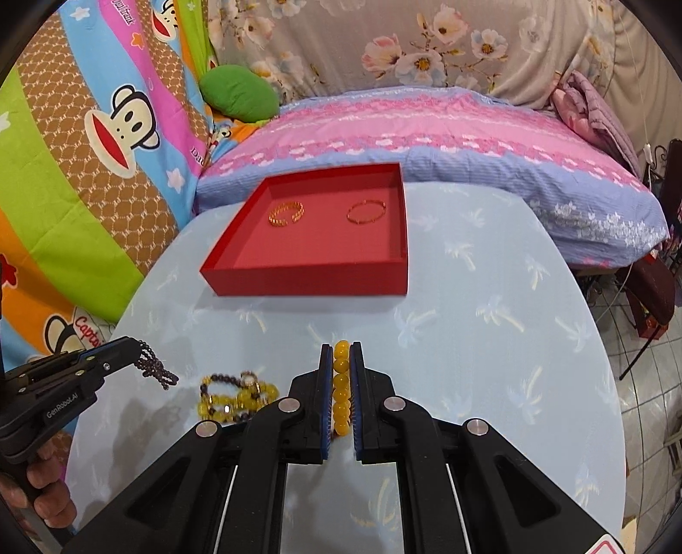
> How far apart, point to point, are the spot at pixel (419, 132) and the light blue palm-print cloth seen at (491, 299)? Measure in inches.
18.9 inches
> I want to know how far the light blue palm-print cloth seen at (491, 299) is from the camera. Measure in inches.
9.8 inches
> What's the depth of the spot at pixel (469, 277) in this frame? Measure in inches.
10.8 inches
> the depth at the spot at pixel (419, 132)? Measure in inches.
21.8 inches
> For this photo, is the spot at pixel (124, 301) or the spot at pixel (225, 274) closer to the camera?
the spot at pixel (225, 274)
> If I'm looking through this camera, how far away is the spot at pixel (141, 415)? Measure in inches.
8.5 inches
